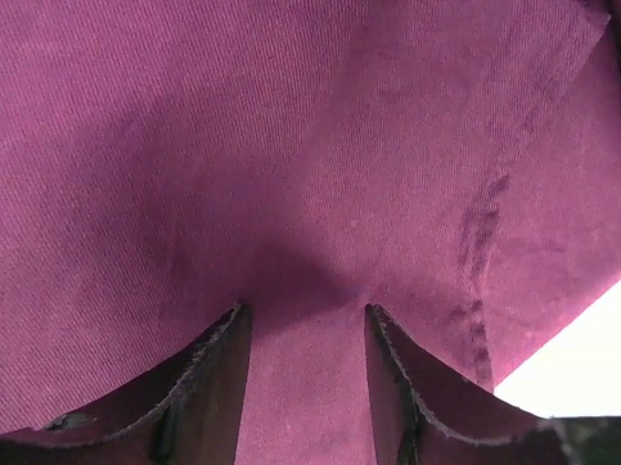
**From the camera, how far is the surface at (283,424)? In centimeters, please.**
15.9

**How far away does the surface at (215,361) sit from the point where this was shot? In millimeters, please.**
104

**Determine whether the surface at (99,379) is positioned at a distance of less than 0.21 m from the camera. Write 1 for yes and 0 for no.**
1

